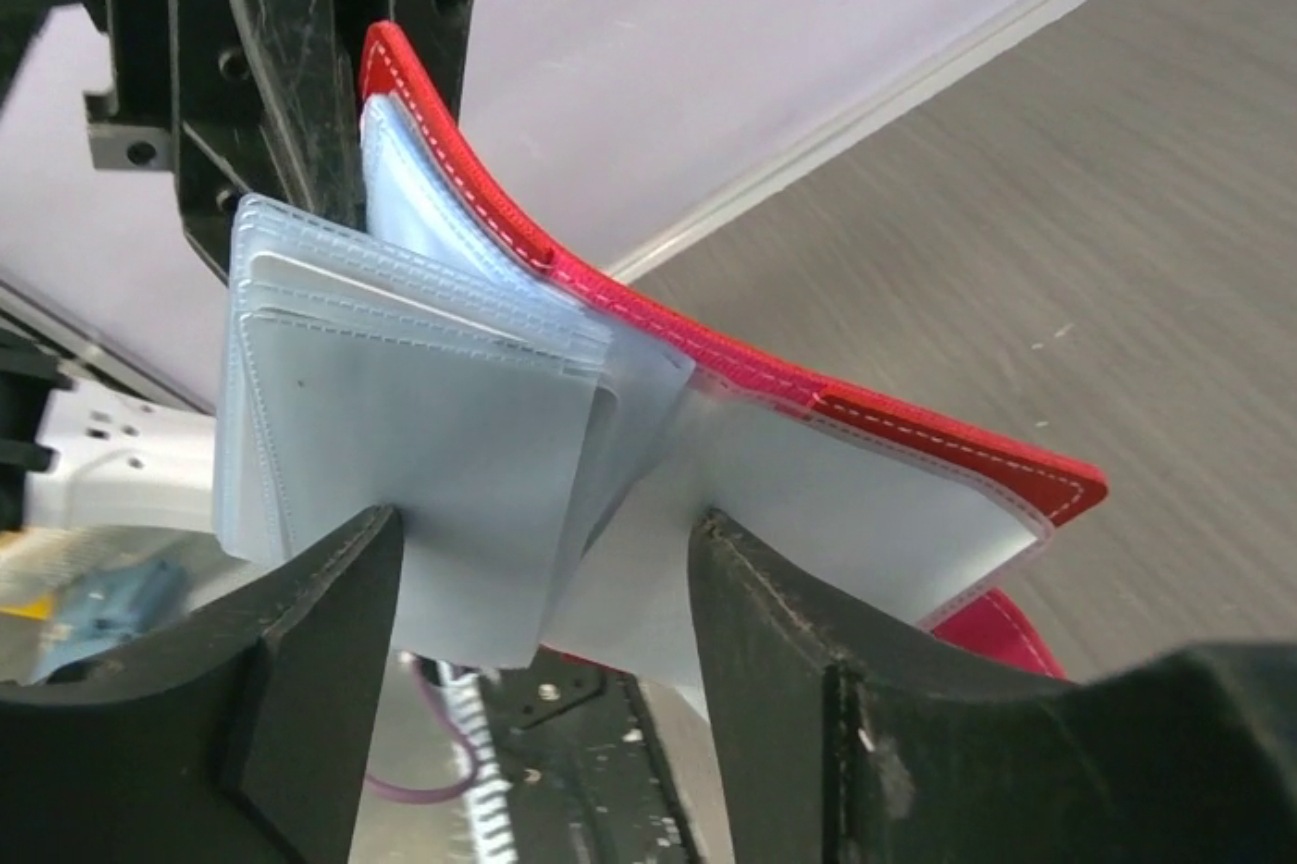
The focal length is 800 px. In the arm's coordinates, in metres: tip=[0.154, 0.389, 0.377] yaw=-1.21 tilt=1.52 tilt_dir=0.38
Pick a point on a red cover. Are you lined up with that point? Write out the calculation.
Red cover: at (1040, 476)
Where the gripper would land if lowered vertically: (876, 839)
Offset right in the image ≈ 0.087 m
Offset up in the image ≈ 0.006 m
Image right, in the arm's axes = (cos(yaw), sin(yaw)) = (cos(-1.21), sin(-1.21)) = (0.353, -0.936)
Image up, in the arm's axes = (-sin(yaw), cos(yaw)) = (0.936, 0.353)
Move = offset right × image right + offset up × image up = 0.087 × (0.353, -0.936) + 0.006 × (0.936, 0.353) = (0.036, -0.079) m
New position = tip + move = (0.154, 0.389) + (0.036, -0.079) = (0.190, 0.310) m
Distance to move = √(0.036² + (-0.079)²) = 0.087 m
Lined up (within 0.02 m)? 0.087 ≥ 0.02, so no
